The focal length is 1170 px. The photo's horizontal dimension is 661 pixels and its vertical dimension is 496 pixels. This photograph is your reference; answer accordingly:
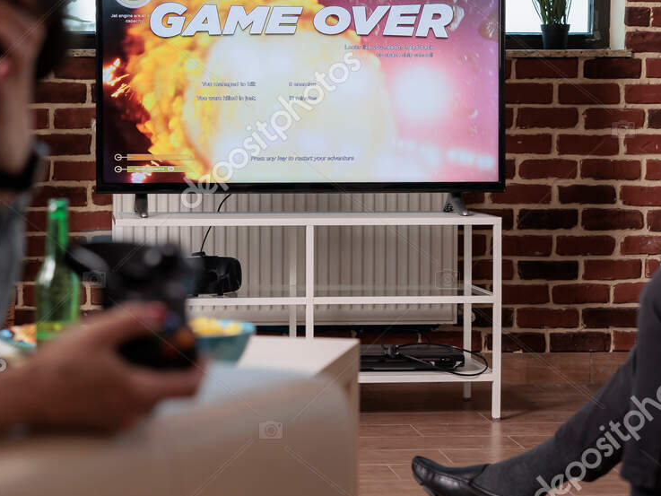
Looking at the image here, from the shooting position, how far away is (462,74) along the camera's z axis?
3367mm

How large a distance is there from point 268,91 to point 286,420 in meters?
2.42

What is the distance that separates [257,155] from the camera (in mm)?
3272

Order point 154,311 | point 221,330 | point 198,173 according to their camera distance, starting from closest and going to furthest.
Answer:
point 154,311 < point 221,330 < point 198,173

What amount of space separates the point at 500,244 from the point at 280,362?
2.36m

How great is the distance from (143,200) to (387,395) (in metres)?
0.91

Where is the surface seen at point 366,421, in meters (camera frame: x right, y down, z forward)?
(0.09, 0.46, 3.15)

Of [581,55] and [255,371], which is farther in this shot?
[581,55]

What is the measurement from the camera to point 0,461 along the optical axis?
702 millimetres

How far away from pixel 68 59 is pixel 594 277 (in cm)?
313

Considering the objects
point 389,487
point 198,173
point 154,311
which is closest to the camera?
point 154,311

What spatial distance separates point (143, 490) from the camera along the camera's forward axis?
2.49ft

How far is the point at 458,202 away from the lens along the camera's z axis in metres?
3.54

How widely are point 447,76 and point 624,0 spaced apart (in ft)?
2.62

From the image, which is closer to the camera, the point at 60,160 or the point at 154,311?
the point at 154,311

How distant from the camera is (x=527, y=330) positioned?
381 centimetres

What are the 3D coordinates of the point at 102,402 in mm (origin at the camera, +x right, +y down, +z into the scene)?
(-142, 97, 723)

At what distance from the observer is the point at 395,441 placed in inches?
115

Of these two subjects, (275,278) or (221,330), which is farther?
(275,278)

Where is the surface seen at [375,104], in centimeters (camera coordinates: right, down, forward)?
(12, -40, 332)

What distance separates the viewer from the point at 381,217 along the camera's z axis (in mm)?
3328

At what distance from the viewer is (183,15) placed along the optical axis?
127 inches

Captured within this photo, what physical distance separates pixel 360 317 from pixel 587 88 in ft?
3.35
